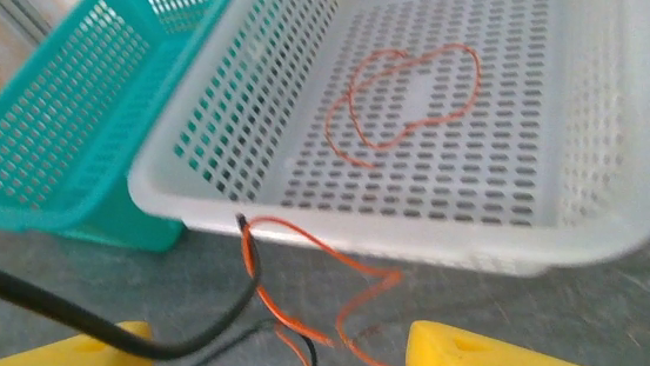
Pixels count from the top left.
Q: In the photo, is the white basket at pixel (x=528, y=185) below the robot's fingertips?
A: no
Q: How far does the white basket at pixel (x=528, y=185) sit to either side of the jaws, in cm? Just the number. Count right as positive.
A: 15.3
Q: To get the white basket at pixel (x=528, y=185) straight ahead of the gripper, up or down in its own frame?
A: down
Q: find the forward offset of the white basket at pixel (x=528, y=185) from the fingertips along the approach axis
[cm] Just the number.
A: 18.0
